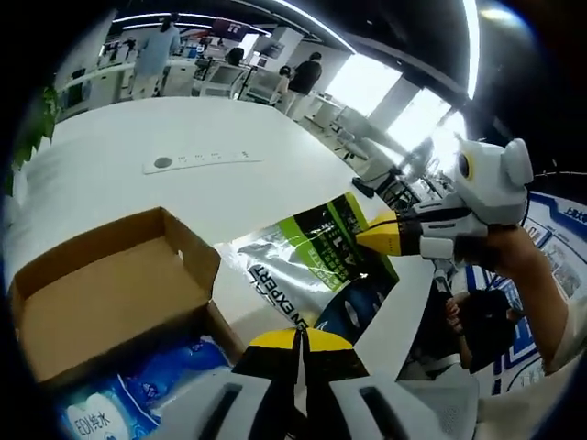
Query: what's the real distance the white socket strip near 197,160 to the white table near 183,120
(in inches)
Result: 10.1 inches
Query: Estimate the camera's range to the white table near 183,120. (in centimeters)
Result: 43.3 centimeters
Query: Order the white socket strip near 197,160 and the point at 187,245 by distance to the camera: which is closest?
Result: the point at 187,245
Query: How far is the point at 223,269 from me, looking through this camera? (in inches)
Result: 9.6 inches
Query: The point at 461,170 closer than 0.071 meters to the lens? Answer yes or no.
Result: no
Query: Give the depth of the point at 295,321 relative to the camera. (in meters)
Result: 0.122 meters
